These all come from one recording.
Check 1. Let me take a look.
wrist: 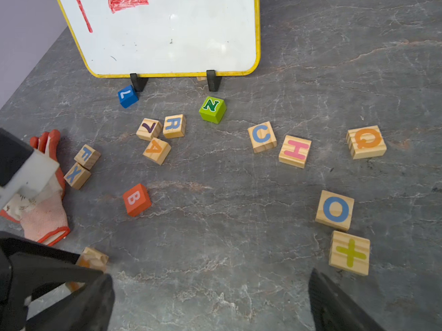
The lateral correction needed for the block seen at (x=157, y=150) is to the left.
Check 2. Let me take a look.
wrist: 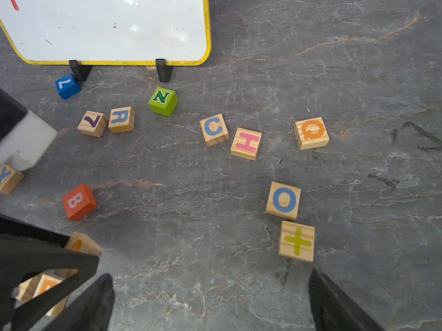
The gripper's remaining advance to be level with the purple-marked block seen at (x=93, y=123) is 9.4 inches.
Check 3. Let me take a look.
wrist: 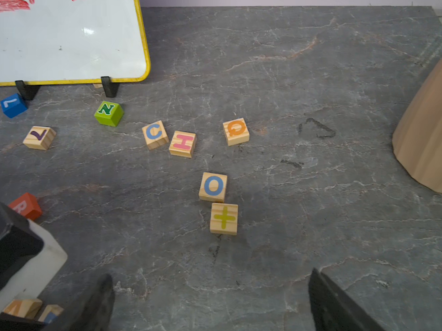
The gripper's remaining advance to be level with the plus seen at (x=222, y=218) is 5.4 inches.
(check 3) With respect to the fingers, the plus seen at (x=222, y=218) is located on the right.
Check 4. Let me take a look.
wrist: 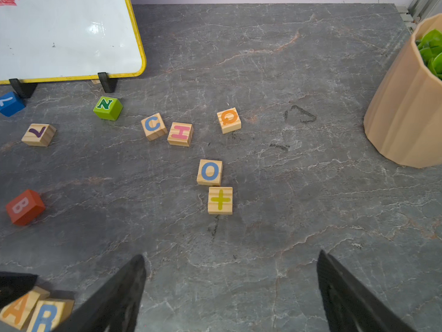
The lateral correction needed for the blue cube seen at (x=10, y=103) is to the left.
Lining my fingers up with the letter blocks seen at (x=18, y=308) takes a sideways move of 8.5 inches left.
